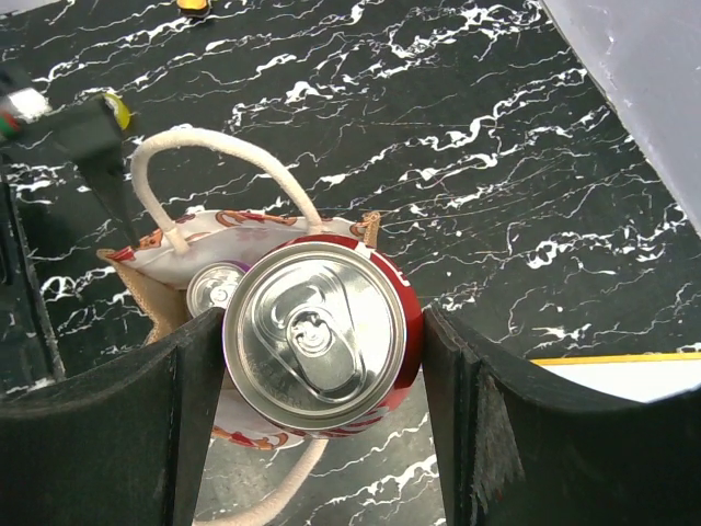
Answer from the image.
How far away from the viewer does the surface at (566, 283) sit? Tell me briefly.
Depth: 47.3 cm.
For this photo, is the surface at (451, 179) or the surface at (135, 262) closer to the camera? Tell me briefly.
Closer: the surface at (135, 262)
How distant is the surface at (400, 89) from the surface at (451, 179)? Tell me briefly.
Estimated: 13.4 cm.
